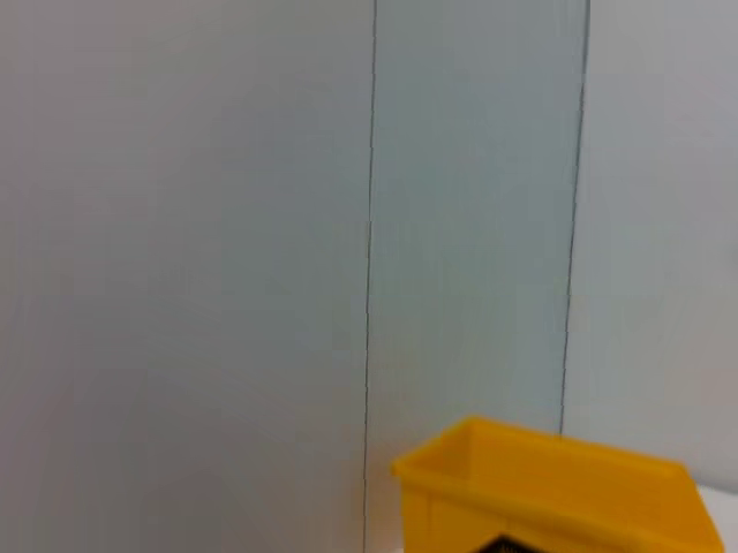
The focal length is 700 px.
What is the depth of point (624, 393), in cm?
86.9
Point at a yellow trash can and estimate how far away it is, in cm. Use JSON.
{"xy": [554, 490], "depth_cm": 60.6}
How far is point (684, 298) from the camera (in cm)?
82.0
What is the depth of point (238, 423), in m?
0.483
